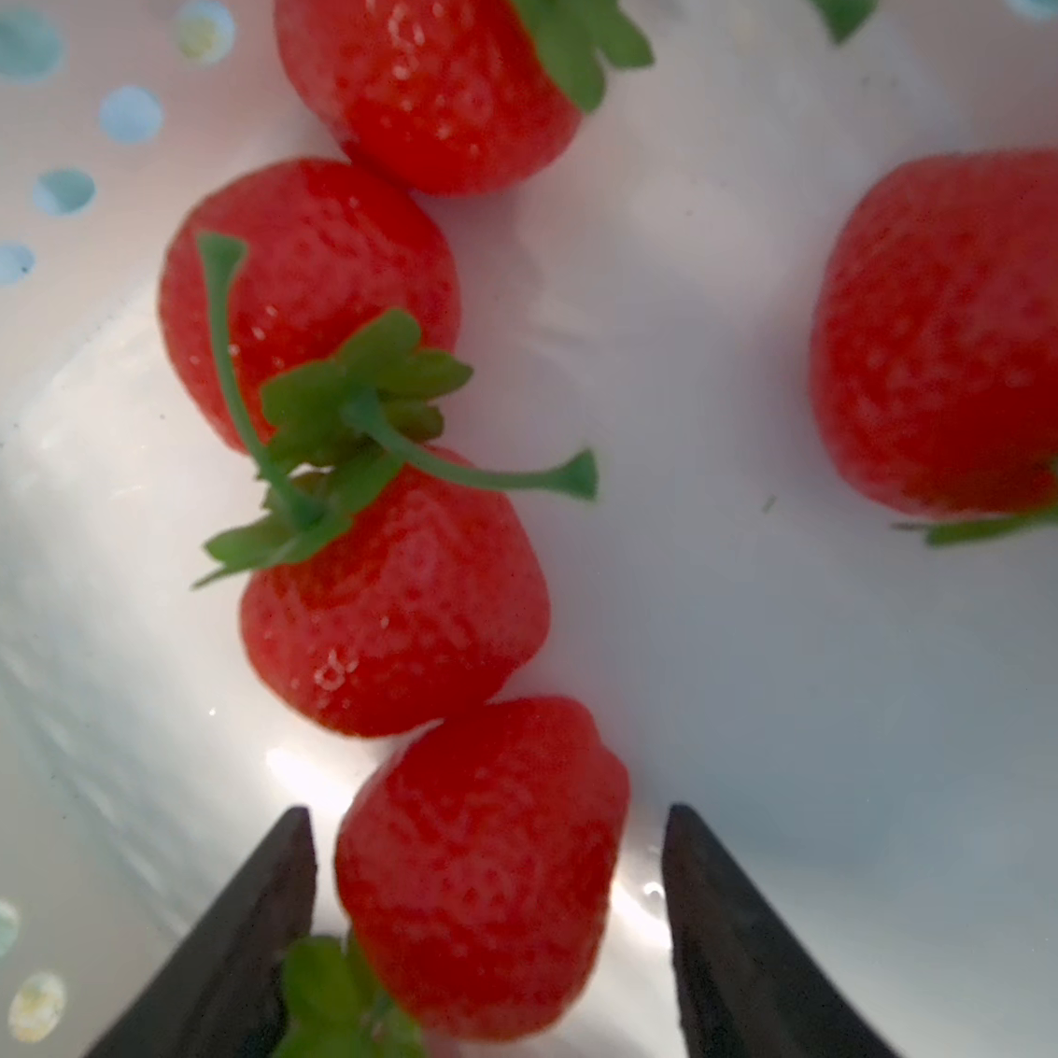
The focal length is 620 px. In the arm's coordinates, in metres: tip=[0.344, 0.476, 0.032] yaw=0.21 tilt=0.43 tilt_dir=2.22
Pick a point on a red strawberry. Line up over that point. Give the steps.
Red strawberry: at (482, 830)
Where the gripper would land: (468, 844)
Gap right in the image ≈ 0.004 m
Gap up in the image ≈ 0.011 m
Image right, in the arm's axes = (cos(yaw), sin(yaw)) = (cos(0.21), sin(0.21)) = (0.978, 0.208)
Image up, in the arm's axes = (-sin(yaw), cos(yaw)) = (-0.208, 0.978)
Move = gap right · image right + gap up · image up = 0.004 · (0.978, 0.208) + 0.011 · (-0.208, 0.978) = (0.002, 0.012) m
Target = tip + move = (0.344, 0.476) + (0.002, 0.012) = (0.346, 0.488) m
Distance to move = √(0.002² + 0.012²) = 0.012 m
Already lined up (within 0.02 m)? 0.012 < 0.02, so yes
